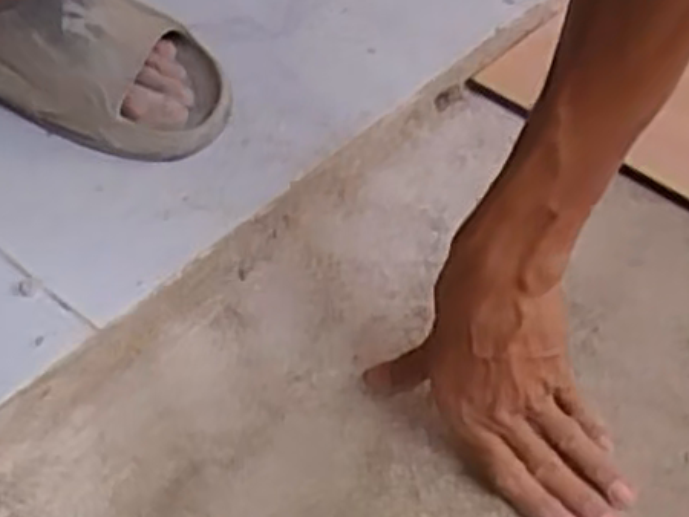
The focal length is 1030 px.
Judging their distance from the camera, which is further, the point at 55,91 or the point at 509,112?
the point at 509,112

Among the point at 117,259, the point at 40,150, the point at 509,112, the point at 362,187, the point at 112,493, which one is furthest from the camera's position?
the point at 509,112

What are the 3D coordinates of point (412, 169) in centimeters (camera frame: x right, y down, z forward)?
(5.2, -6.9, 81.5)

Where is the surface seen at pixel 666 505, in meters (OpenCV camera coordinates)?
(0.195, 0.151, 0.648)

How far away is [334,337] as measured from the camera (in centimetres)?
69.0

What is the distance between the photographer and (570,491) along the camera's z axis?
62.2 cm

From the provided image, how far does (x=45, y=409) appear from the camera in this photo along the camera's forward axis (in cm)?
60.4

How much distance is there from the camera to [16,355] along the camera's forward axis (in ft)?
1.909

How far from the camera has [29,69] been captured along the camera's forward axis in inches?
26.99

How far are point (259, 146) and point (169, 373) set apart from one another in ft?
0.616

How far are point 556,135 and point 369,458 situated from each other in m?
0.235

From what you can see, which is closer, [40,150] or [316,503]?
[316,503]

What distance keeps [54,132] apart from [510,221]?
1.116 feet

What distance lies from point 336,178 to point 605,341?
227 millimetres

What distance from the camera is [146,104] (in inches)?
27.48

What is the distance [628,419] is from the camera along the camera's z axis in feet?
2.253

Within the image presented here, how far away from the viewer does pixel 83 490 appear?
587mm

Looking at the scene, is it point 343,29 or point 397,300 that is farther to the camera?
point 343,29

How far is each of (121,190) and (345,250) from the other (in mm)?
166

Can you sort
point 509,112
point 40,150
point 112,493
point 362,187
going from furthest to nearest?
point 509,112 → point 362,187 → point 40,150 → point 112,493

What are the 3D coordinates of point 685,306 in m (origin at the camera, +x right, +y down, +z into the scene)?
(0.239, 0.035, 0.763)

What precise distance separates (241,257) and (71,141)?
14.4 centimetres

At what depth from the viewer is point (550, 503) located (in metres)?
0.617
